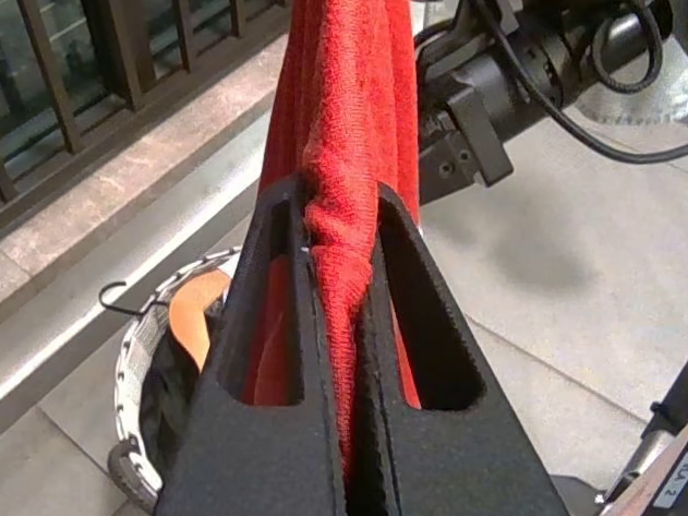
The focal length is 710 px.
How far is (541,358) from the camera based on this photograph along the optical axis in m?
1.268

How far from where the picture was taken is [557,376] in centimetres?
124.5

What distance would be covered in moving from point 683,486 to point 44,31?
0.903 meters

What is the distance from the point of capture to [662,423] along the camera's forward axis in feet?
2.264

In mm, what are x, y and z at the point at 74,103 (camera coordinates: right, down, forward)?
(-439, -252, 1102)

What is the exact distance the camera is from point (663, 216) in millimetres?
1470

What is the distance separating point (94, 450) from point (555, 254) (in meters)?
0.911

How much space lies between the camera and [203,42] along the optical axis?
1.251 m

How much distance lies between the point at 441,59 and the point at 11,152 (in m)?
0.877

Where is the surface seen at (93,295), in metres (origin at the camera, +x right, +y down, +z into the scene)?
(-0.422, 0.062, 1.152)

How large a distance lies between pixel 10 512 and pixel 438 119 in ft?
3.330

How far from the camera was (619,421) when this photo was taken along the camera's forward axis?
3.931 feet

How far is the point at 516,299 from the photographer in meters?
1.341

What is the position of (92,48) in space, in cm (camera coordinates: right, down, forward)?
(-40.4, -33.6, 108.2)

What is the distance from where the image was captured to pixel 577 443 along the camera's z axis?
1173 millimetres

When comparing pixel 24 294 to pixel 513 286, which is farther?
pixel 513 286

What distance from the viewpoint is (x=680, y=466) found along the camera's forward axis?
409 mm

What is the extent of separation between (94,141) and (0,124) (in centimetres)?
14.5

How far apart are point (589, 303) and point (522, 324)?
132mm
